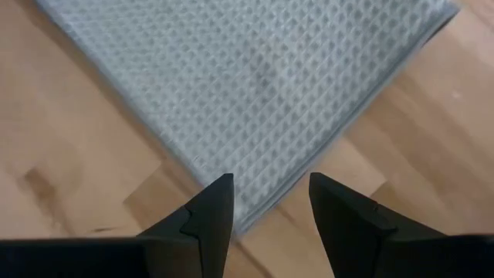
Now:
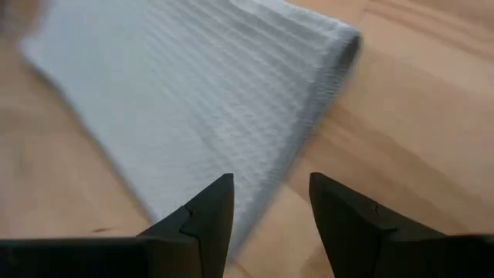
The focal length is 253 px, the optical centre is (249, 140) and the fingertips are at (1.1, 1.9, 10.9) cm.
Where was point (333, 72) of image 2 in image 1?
[424, 40]
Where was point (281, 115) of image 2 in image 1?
[355, 69]
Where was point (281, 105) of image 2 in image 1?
[357, 59]
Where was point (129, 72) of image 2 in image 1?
out of view
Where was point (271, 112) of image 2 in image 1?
[345, 63]
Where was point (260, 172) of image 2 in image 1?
[324, 121]
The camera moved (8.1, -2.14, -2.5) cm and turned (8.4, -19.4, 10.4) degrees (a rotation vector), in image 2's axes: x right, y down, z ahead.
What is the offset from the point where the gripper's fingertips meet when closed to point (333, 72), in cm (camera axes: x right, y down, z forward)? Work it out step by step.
Same point in image 1: (424, 40)
Lens distortion: small
Without the rotation = (424, 40) rotated by (-8.4, 19.4, -10.4) degrees = (548, 7)
Shift in x = 548 − 333 = 215 px
Pixels from centre = 548 − 249 = 299 px
Depth = (focal length × move right − pixels from centre × move ahead) / shift = (253 × 8.1 − 299 × (-2.5)) / 215 = (2049.3 − (-747.5)) / 215 = 2796.8 / 215 = 13.0 cm
Right of the camera = (x − centre x) × depth / focal length = (333 − 249) × 13.0 / 253 = 4.3 cm
Down from the camera = (y − centre y) × depth / focal length = (72 − 140) × 13.0 / 253 = -3.5 cm
From the fingertips = (right, down, depth) − fingertips = (4.3, -3.5, 13.0) − (1.1, 1.9, 10.9) = (3.2, -5.4, 2.1) cm
Between the fingers? no
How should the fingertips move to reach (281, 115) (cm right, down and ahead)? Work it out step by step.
Same point in image 1: (355, 69)
Lens distortion: small
Without the rotation = (355, 69) rotated by (-8.4, 19.4, -10.4) degrees = (454, 67)
Shift in x = 454 − 281 = 173 px
Pixels from centre = 454 − 249 = 205 px
Depth = (focal length × move right − pixels from centre × move ahead) / shift = (253 × 8.1 − 205 × (-2.5)) / 173 = (2049.3 − (-512.5)) / 173 = 2561.8 / 173 = 14.8 cm
Right of the camera = (x − centre x) × depth / focal length = (281 − 249) × 14.8 / 253 = 1.9 cm
Down from the camera = (y − centre y) × depth / focal length = (115 − 140) × 14.8 / 253 = -1.5 cm
From the fingertips = (right, down, depth) − fingertips = (1.9, -1.5, 14.8) − (1.1, 1.9, 10.9) = (0.8, -3.4, 3.9) cm
Between the fingers? no
